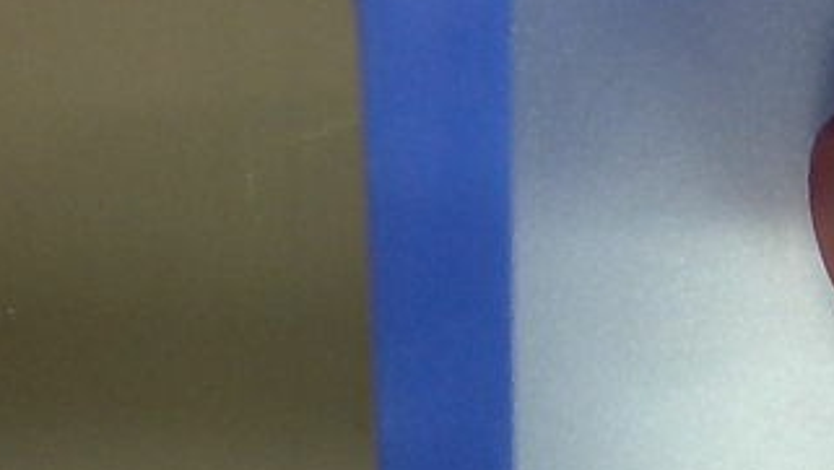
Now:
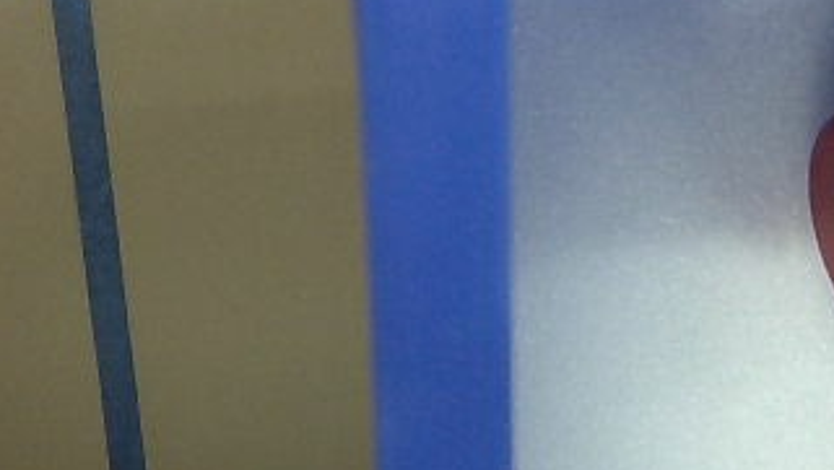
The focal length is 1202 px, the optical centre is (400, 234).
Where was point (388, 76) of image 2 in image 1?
moved
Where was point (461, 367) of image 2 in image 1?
moved
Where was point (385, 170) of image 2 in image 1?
moved
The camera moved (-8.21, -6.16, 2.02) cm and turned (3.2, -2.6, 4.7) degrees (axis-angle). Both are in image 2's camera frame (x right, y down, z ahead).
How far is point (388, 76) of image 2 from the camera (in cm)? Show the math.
Match in image 1: it moved, so can't triangulate
Depth by eye ≈ 9.9 cm
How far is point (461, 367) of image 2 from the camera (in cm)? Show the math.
Match in image 1: it moved, so can't triangulate
Depth by eye ≈ 10.5 cm
